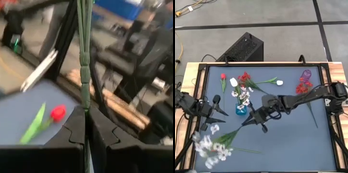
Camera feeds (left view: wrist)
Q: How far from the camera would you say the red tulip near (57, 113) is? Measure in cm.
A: 38.4 cm
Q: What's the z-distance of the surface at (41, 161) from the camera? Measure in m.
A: 0.033 m
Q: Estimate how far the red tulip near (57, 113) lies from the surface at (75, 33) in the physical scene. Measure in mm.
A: 229 mm
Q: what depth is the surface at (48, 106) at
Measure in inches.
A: 16.7 in
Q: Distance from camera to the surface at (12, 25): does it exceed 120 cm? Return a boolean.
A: False
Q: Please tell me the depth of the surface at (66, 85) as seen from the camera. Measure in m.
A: 0.519 m
